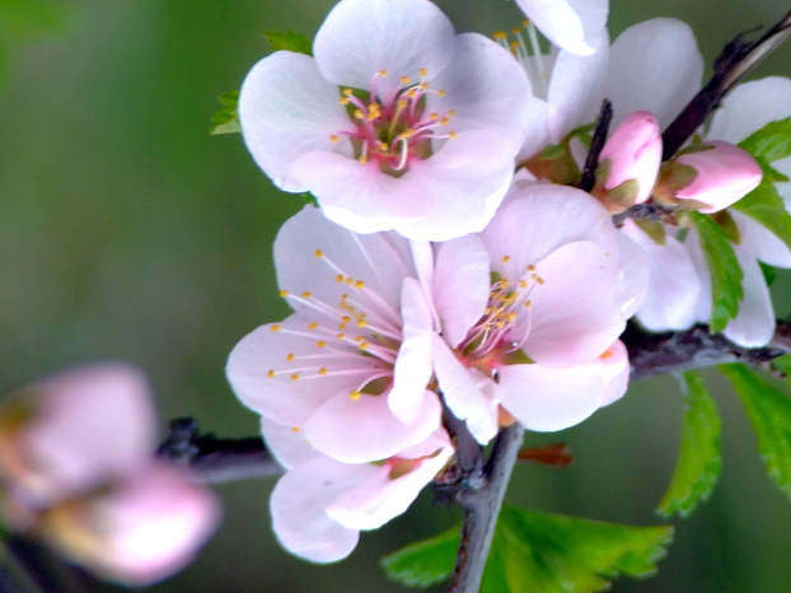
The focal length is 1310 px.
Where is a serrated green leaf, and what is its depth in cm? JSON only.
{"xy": [539, 586], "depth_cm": 12.4}
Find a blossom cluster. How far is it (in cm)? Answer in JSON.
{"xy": [480, 155], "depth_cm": 10.3}
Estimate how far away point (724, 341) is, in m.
0.113
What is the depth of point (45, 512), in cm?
7.9
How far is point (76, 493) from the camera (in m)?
0.079
